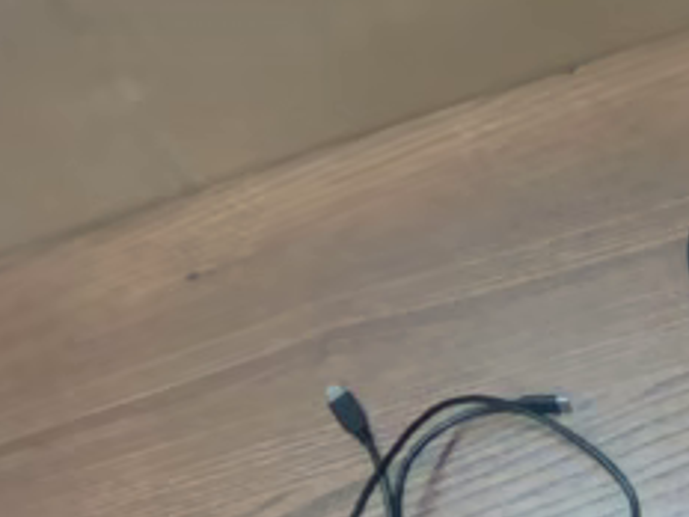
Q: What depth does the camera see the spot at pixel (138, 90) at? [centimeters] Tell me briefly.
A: Roughly 67.0 centimetres from the viewpoint.
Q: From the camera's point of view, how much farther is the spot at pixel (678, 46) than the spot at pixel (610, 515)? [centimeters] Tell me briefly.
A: By about 15.0 centimetres.
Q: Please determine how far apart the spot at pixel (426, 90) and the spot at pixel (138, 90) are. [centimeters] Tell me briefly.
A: I'd say 20.2 centimetres.
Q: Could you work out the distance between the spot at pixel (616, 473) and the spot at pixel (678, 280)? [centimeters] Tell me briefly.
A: About 13.2 centimetres, straight-line.
